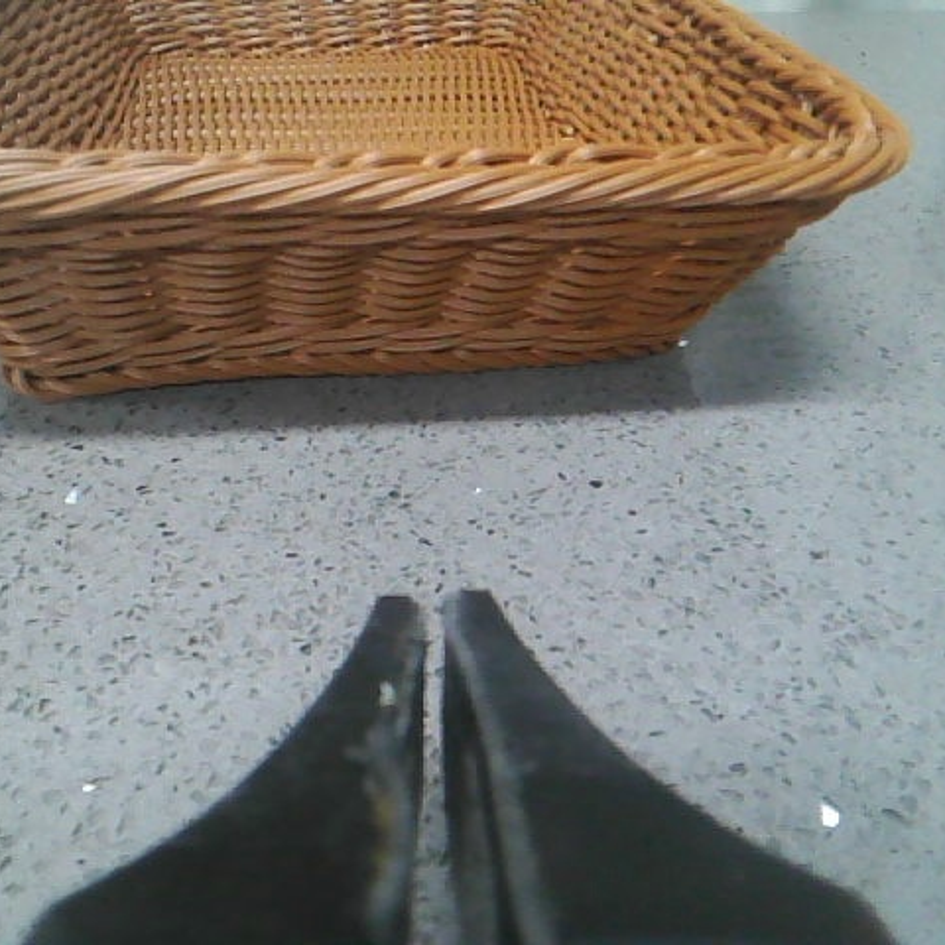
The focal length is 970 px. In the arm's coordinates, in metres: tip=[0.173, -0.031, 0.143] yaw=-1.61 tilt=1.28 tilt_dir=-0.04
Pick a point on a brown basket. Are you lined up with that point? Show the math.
Brown basket: pixel (150, 191)
Spot straight below the gripper: (410, 882)
Gap right in the picture ≈ -0.053 m
Gap up in the picture ≈ 0.095 m
Picture right, in the arm's axes = (cos(yaw), sin(yaw)) = (cos(-1.61), sin(-1.61)) = (-0.039, -0.999)
Picture up, in the arm's axes = (-sin(yaw), cos(yaw)) = (0.999, -0.039)
Move = gap right * picture right + gap up * picture up = -0.053 * (-0.039, -0.999) + 0.095 * (0.999, -0.039) = (0.097, 0.049) m
New position = tip + move = (0.173, -0.031) + (0.097, 0.049) = (0.270, 0.018) m
Length of the move = sqrt(0.097^2 + 0.049^2) = 0.109 m
Lined up (within 0.02 m)? 0.109 >= 0.02, so no
